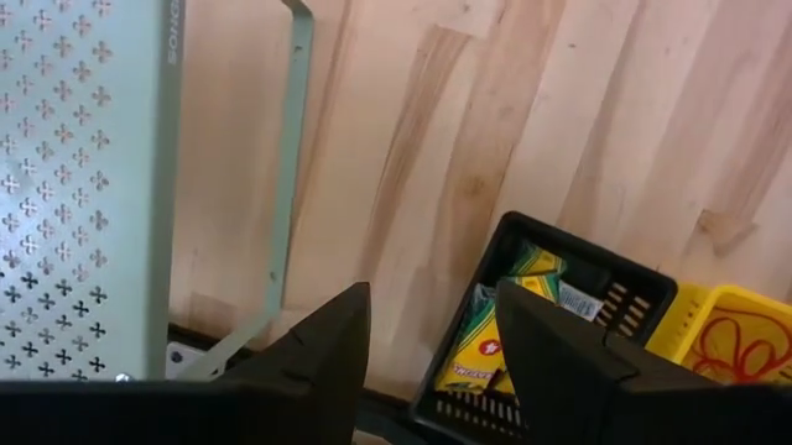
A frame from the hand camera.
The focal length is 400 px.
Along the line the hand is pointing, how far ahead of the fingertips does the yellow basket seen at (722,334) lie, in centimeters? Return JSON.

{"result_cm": 13.2}

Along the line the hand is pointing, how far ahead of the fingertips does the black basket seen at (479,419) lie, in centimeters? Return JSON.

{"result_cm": 11.9}

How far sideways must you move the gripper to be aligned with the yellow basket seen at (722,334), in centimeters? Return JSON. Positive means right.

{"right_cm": 20.8}

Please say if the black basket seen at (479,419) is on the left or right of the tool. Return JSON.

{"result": "right"}

